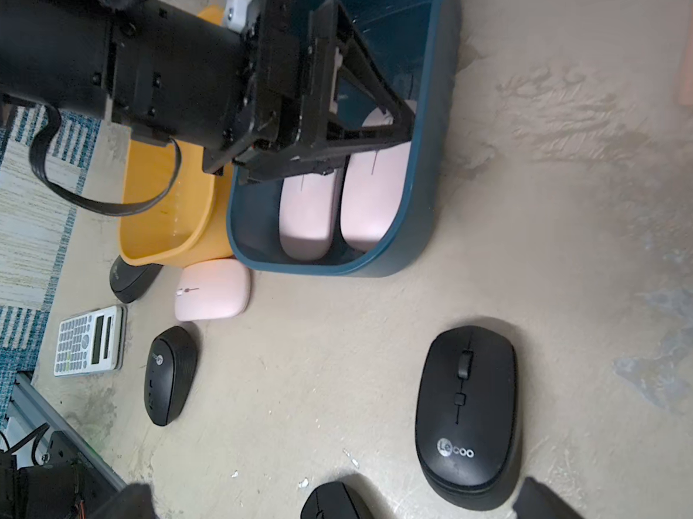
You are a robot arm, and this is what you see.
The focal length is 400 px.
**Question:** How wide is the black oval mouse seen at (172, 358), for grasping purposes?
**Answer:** about 5.1 centimeters

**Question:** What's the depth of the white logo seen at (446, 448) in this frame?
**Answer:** about 22.6 centimeters

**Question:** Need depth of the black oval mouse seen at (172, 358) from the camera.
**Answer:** about 40.1 centimeters

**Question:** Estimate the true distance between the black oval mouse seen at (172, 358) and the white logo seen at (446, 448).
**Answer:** about 28.8 centimeters

